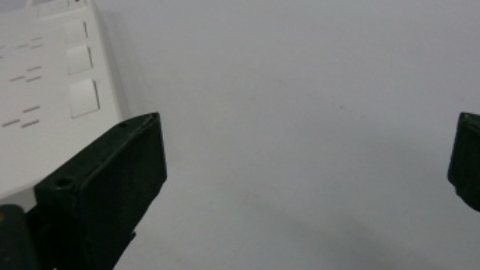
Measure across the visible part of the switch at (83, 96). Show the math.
True span ≈ 1.5 cm
Edges: (69, 100), (97, 94)
Apparent span = √((97 − 69)² + (100 − 94)²) = 29 px
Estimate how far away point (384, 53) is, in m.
0.225
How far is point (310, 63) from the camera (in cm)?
22.1
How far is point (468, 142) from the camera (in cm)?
8.3
